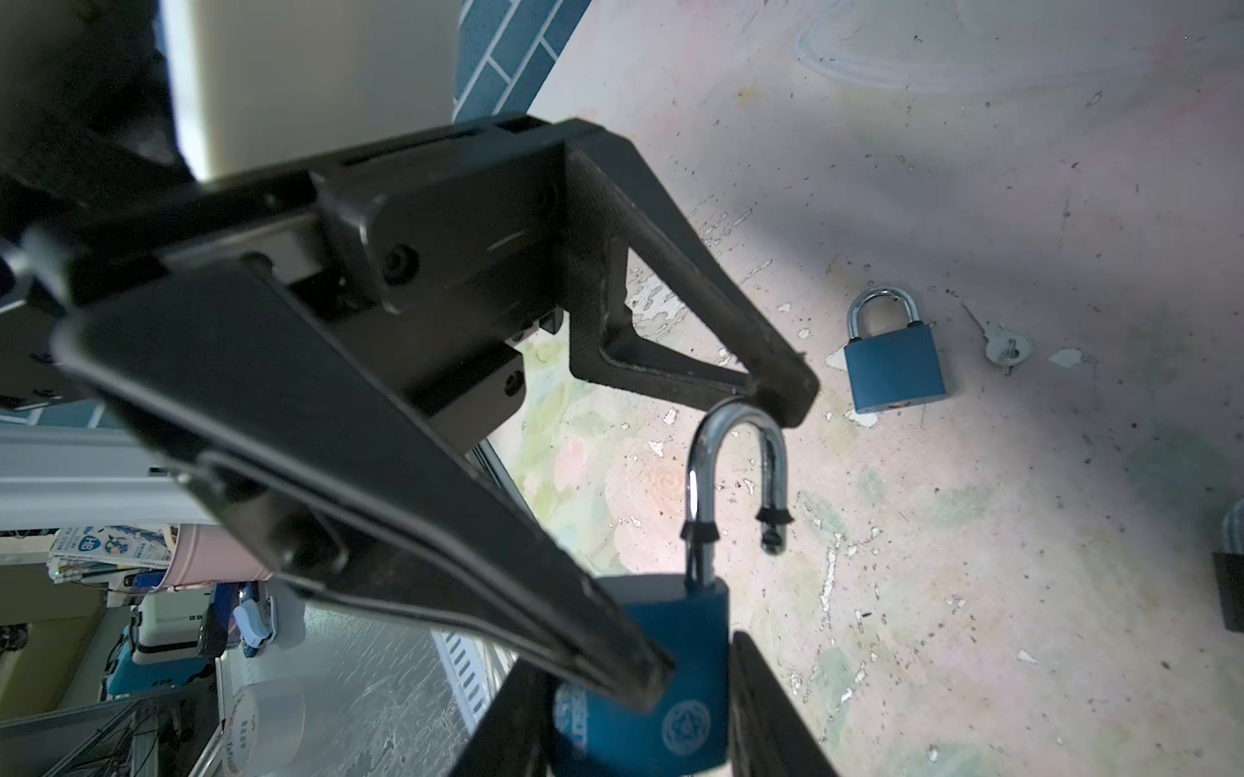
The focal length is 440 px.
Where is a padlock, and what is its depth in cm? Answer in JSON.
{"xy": [891, 362], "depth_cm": 24.8}
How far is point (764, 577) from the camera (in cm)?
27.6
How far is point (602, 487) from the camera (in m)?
0.357
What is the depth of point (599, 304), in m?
0.112
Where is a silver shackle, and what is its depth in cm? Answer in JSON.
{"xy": [875, 292], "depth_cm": 27.3}
